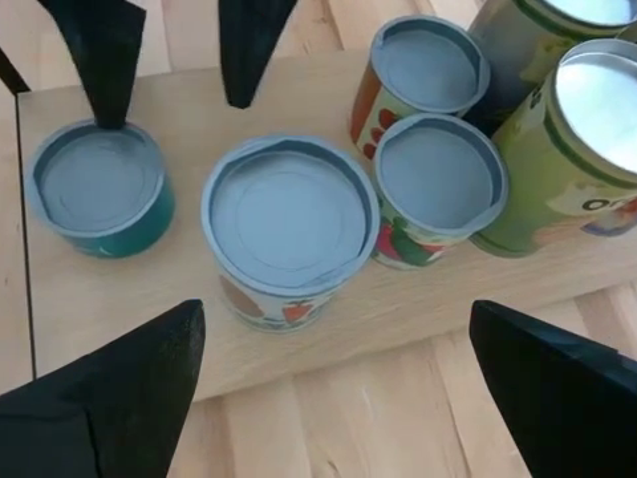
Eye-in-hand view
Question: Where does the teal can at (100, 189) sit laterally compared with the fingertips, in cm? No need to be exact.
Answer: 11 cm left.

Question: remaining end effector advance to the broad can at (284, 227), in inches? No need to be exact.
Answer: 2 in.

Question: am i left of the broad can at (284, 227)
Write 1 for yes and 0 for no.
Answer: 0

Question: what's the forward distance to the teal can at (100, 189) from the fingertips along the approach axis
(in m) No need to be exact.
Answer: 0.10 m.

